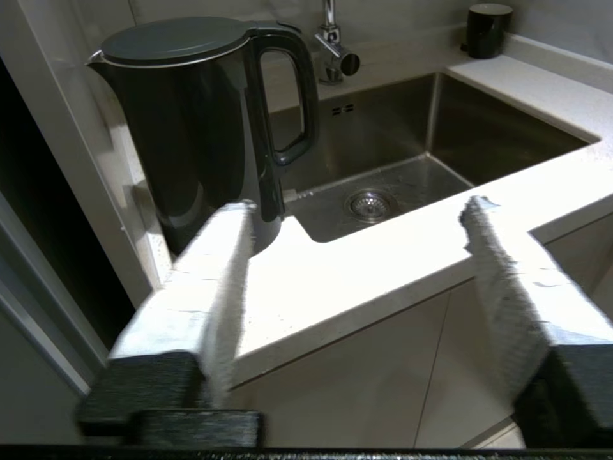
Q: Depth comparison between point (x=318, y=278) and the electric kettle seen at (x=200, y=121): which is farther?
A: Point (x=318, y=278)
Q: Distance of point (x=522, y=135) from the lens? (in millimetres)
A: 765 millimetres
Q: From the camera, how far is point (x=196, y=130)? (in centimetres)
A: 36.1 centimetres
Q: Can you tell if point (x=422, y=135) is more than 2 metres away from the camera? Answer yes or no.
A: No
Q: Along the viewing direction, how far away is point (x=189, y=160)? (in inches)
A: 14.9 inches
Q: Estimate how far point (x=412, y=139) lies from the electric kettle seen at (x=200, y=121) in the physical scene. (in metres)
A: 0.725 metres
